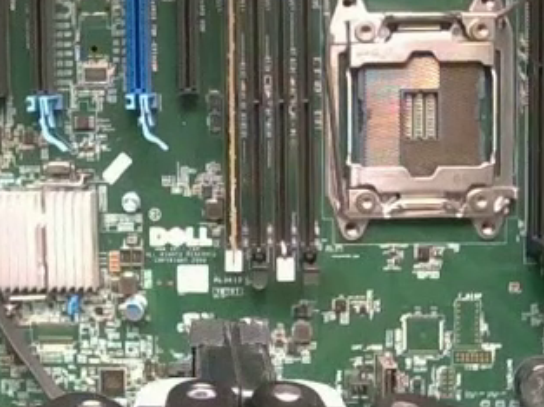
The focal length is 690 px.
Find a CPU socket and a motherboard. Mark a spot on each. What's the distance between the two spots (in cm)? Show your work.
CPU socket: at (423, 103), depth ≈ 28.2 cm
Motherboard: at (284, 94), depth ≈ 28.3 cm
Gap in the image plane ≈ 5.7 cm
Depth gap = 28.3 - 28.2 = 0.1 cm
Total distance = √(gap in the image plane² + depth gap²) = √(5.7² + 0.1²) = 5.7 cm
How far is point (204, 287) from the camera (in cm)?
29.2
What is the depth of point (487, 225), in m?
0.286
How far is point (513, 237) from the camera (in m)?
0.284
